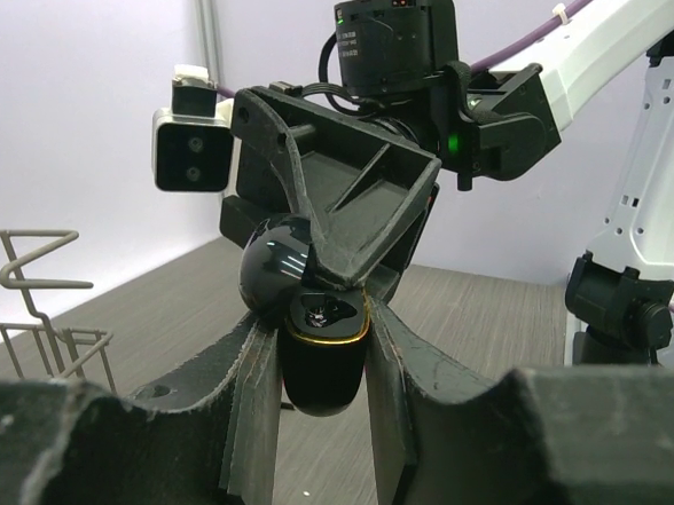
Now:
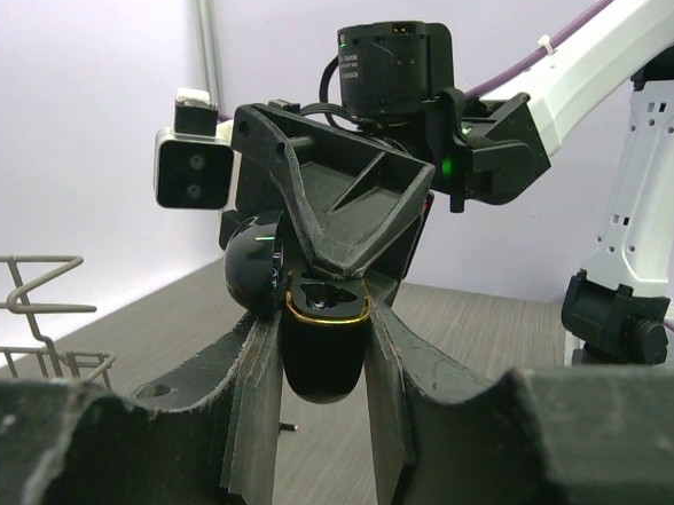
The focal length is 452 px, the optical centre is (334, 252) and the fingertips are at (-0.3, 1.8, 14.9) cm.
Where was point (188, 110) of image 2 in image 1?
[186, 90]
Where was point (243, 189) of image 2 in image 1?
[244, 174]
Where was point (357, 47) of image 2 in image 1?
[355, 23]
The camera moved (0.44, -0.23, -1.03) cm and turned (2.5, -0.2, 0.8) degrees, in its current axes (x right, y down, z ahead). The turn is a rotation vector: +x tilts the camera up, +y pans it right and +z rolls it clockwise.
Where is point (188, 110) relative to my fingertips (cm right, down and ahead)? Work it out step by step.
Same point in image 1: (186, 90)
Lens distortion: small
Corrected for the turn = (186, 90) rotated by (-2.5, 0.2, -0.8) degrees = (188, 114)
Parallax in y = 114 − 110 = 4 px, too small to triangulate
Depth by eye ≈ 25.0 cm
Right of the camera = (x − centre x) × depth ÷ focal length = (188 − 334) × 25.0 ÷ 452 = -8.1 cm
Down from the camera = (y − centre y) × depth ÷ focal length = (110 − 252) × 25.0 ÷ 452 = -7.9 cm
From the fingertips = (right, down, depth) − fingertips = (-8.1, -7.9, 25.0) − (-0.3, 1.8, 14.9) = (-7.8, -9.7, 10.1) cm
Between the fingers? no
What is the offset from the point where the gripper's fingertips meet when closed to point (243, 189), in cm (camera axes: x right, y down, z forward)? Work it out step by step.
Same point in image 1: (244, 174)
Lens distortion: small
Corrected for the turn = (244, 174) rotated by (-2.5, 0.2, -0.8) degrees = (245, 195)
Parallax in y = 195 − 189 = 6 px, too small to triangulate
Depth by eye ≈ 24.1 cm
Right of the camera = (x − centre x) × depth ÷ focal length = (243 − 334) × 24.1 ÷ 452 = -4.9 cm
Down from the camera = (y − centre y) × depth ÷ focal length = (189 − 252) × 24.1 ÷ 452 = -3.4 cm
From the fingertips = (right, down, depth) − fingertips = (-4.9, -3.4, 24.1) − (-0.3, 1.8, 14.9) = (-4.6, -5.2, 9.2) cm
Between the fingers? no
